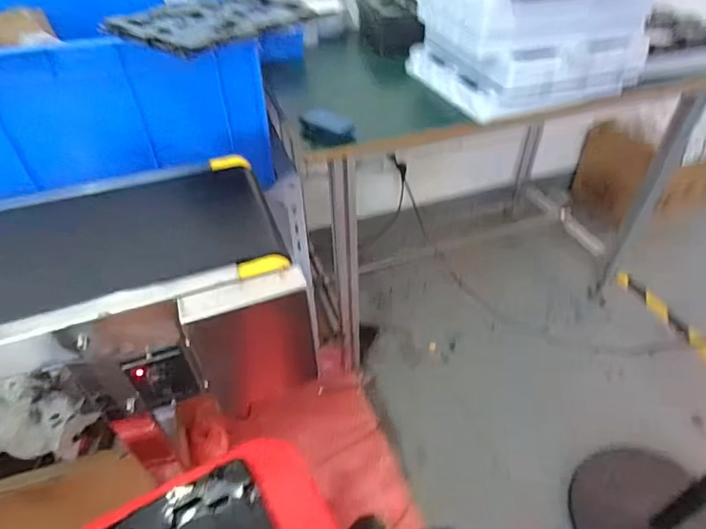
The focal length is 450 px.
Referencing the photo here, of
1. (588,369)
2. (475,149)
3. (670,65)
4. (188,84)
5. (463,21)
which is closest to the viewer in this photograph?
(188,84)

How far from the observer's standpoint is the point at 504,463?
1.127 metres

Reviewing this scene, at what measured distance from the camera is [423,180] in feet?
5.428

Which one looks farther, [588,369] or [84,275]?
[588,369]

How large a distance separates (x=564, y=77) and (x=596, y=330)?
794 mm

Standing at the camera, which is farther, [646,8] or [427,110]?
[427,110]

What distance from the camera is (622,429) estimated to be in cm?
112.7

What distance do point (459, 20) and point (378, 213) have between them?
2.515 feet

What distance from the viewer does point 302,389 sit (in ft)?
3.772

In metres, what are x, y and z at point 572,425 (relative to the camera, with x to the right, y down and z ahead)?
(0.558, 0.409, 1.154)

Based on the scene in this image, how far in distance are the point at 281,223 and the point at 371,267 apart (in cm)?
59.1

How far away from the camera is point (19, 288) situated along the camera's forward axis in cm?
79.1

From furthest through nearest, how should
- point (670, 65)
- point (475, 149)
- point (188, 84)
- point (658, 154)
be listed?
1. point (475, 149)
2. point (658, 154)
3. point (670, 65)
4. point (188, 84)

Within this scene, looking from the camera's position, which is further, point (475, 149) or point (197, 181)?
point (475, 149)

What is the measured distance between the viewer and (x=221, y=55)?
0.657 metres

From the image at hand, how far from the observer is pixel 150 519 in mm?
524

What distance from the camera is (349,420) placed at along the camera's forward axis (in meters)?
1.128

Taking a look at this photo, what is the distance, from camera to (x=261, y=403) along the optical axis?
1.099 m

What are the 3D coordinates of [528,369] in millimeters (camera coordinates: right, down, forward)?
(504, 301, 1298)

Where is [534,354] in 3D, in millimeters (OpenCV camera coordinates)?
(526, 259, 1308)

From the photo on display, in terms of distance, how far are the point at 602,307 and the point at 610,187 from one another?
0.455 meters

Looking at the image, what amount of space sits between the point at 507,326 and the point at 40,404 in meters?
1.138

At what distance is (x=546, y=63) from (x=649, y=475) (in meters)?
0.893
